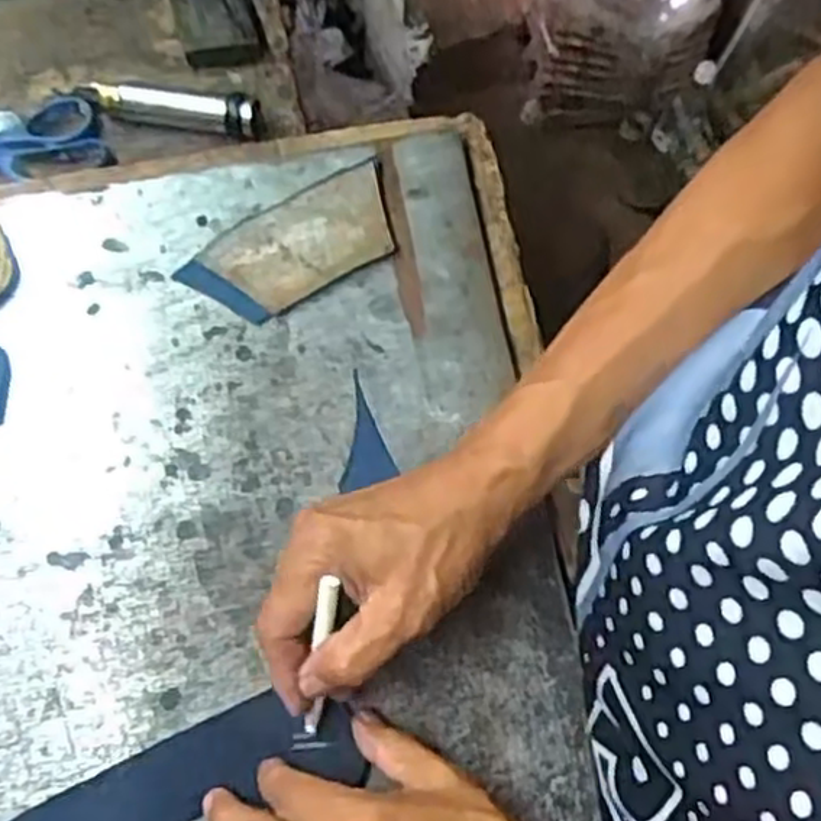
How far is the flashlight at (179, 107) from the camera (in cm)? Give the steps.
Endpoints: (77, 93), (260, 110)
Actual span ≈ 12.0 cm
Apparent span = √((260 - 77)² + (110 - 93)²) = 184 px
Focal length ≈ 940 px
Distance from the camera = focal length · actual span / apparent span = 940 · 12.0 / 184 = 61.3 cm
